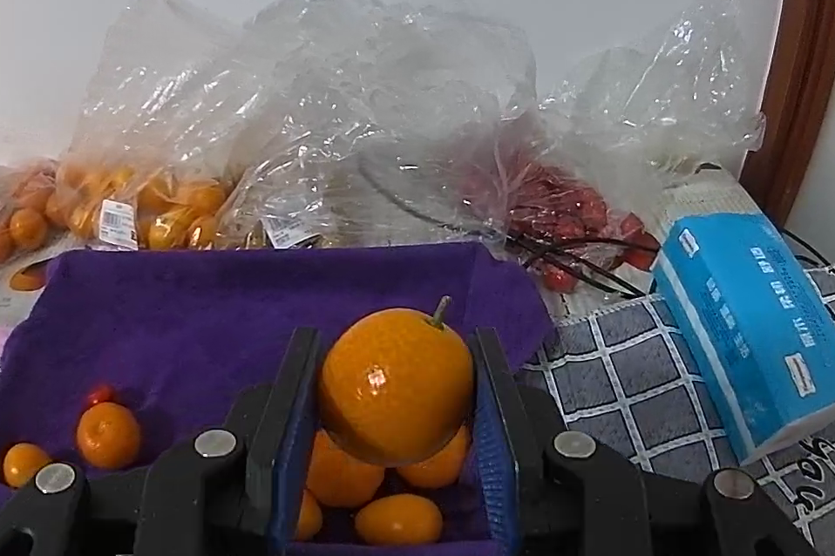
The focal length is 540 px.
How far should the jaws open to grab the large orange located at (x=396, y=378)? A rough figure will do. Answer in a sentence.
The width of the large orange located at (x=396, y=378) is 1 inch.
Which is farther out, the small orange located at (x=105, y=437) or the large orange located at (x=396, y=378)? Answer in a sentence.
Of the pair the small orange located at (x=105, y=437) and the large orange located at (x=396, y=378), the one farther out is the small orange.
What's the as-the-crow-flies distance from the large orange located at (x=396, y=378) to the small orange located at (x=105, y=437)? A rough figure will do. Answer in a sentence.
Measured in 3D, the distance from the large orange located at (x=396, y=378) to the small orange located at (x=105, y=437) is 10 inches.
